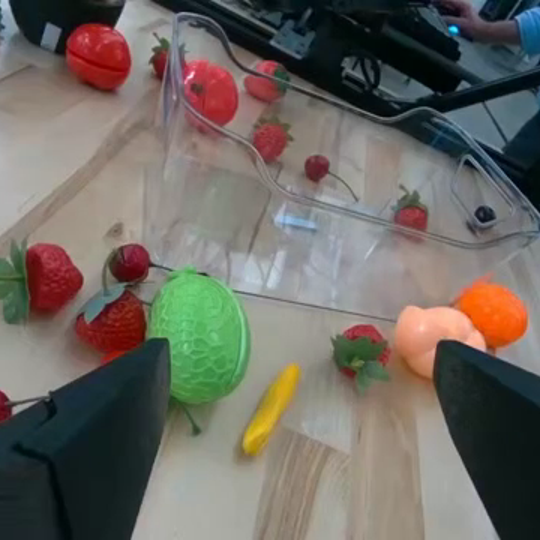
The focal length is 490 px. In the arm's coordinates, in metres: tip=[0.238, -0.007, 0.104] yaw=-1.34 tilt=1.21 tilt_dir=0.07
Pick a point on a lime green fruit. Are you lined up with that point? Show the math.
Lime green fruit: pixel (198, 317)
Spot straight below the gripper: (177, 526)
Error right in the image ≈ -0.009 m (measured parallel to the ground, though from here the point appears right of the landing spot)
Error up in the image ≈ 0.072 m
Image right, in the arm's axes = (cos(yaw), sin(yaw)) = (cos(-1.34), sin(-1.34)) = (0.229, -0.973)
Image up, in the arm's axes = (-sin(yaw), cos(yaw)) = (0.973, 0.229)
Move = error right × image right + error up × image up = -0.009 × (0.229, -0.973) + 0.072 × (0.973, 0.229) = (0.068, 0.025) m
Goal = tip + move = (0.238, -0.007) + (0.068, 0.025) = (0.306, 0.018) m
Distance to move = √(0.068² + 0.025²) = 0.072 m
Lined up (within 0.02 m)? 0.072 ≥ 0.02, so no
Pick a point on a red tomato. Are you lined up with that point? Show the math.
Red tomato: pixel (98, 50)
Spot straight below the gripper: (177, 526)
Error right in the image ≈ -0.108 m
Error up in the image ≈ 0.303 m
Image right, in the arm's axes = (cos(yaw), sin(yaw)) = (cos(-1.34), sin(-1.34)) = (0.229, -0.973)
Image up, in the arm's axes = (-sin(yaw), cos(yaw)) = (0.973, 0.229)
Move = error right × image right + error up × image up = -0.108 × (0.229, -0.973) + 0.303 × (0.973, 0.229) = (0.270, 0.174) m
Goal = tip + move = (0.238, -0.007) + (0.270, 0.174) = (0.508, 0.167) m
Distance to move = √(0.270² + 0.174²) = 0.321 m
Lined up (within 0.02 m)? 0.321 ≥ 0.02, so no
